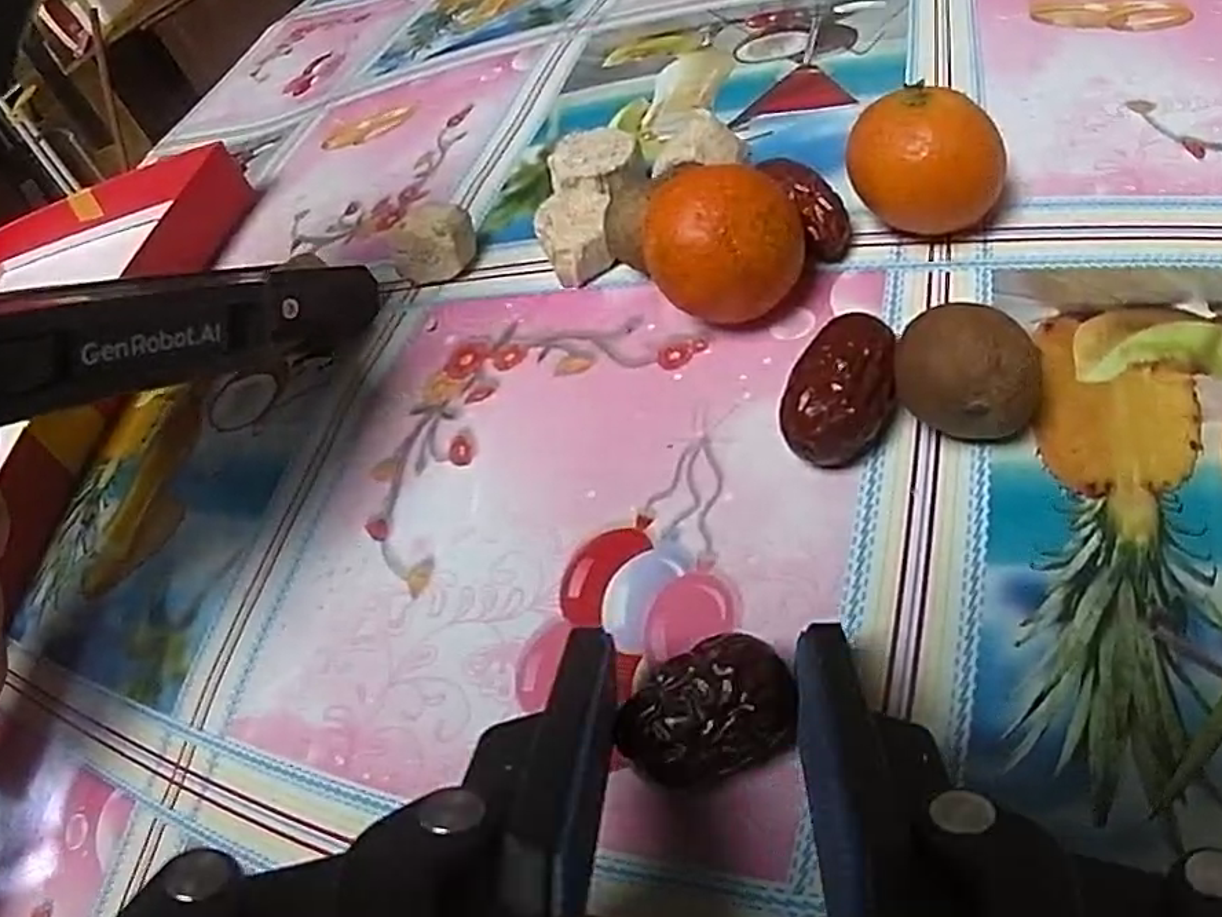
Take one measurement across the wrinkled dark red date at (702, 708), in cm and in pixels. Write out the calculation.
Physical size ≈ 2.0 cm
Edge pixels: (675, 654), (737, 774)
Apparent size = √((737 - 675)² + (774 - 654)²) = 135 px
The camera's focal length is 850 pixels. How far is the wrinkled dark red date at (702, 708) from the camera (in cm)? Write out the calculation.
Depth = focal length × physical size / apparent size = 850 × 2.0 / 135 = 12.6 cm
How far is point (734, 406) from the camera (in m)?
0.17
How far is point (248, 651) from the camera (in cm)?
16.7
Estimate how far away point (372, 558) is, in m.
0.17
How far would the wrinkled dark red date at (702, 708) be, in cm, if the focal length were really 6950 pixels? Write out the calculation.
Depth = focal length × physical size / apparent size = 6950 × 2.0 / 135 = 103.0 cm
